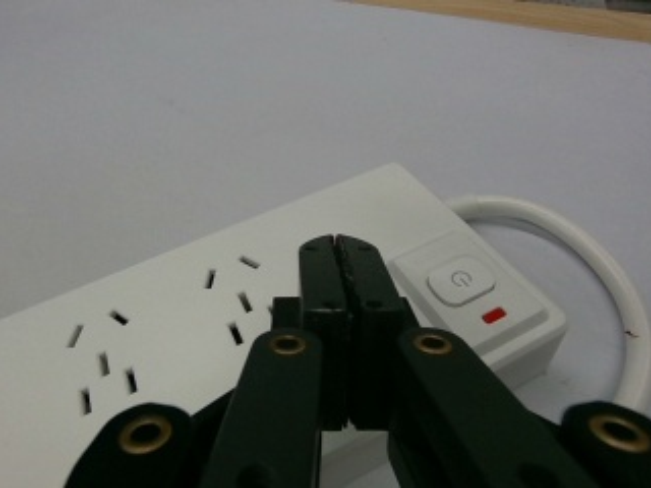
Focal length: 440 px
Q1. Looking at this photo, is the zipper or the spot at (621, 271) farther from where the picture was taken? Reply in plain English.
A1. The camera can't see the zipper from here.

Q2. Point to the switch.
A2. (460, 279)

Q3. Distance of the spot at (391, 208) relative to the spot at (94, 303)? (in inches) A rough figure will do. Reply in plain English.
A3. The distance separating the spot at (94, 303) and the spot at (391, 208) is roughly 4 in.

Q4. Let me know the depth of the spot at (7, 100). (in inches) A rough figure will do. Reply in plain English.
A4. The range from the camera to the spot at (7, 100) is 11 in.

